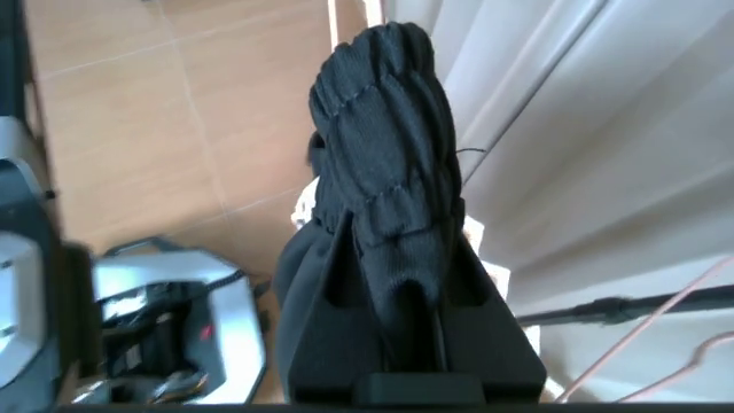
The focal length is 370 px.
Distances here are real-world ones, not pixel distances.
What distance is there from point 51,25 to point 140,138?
2.235 feet

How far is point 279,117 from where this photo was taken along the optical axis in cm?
147.8

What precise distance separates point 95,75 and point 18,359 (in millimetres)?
1494

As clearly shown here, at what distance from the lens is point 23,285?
1.103ft

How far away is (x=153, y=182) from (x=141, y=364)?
26.73 inches

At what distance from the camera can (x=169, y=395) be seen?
0.891 meters

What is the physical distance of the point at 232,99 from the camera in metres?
1.480

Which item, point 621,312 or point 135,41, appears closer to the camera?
point 621,312

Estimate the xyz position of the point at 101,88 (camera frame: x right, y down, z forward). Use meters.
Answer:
(-1.025, -0.468, 1.408)

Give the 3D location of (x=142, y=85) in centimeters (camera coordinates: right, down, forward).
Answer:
(-88.1, -49.0, 144.1)

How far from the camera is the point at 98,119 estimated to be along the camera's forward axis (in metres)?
1.360

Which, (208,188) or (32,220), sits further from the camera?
(208,188)

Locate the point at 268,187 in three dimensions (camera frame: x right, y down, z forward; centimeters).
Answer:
(-35.6, -7.9, 136.9)

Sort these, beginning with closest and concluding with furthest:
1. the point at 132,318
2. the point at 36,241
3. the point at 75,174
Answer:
the point at 36,241
the point at 132,318
the point at 75,174

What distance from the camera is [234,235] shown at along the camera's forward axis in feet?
4.221

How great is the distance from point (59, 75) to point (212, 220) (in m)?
0.873

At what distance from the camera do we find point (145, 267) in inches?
37.56

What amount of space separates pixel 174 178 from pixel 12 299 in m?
1.087

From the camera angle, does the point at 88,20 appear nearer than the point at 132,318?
No

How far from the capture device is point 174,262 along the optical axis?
97.8 cm

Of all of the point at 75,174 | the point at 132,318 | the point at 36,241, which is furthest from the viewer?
the point at 75,174

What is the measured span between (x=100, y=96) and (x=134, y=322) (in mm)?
979

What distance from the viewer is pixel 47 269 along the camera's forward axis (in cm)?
36.2
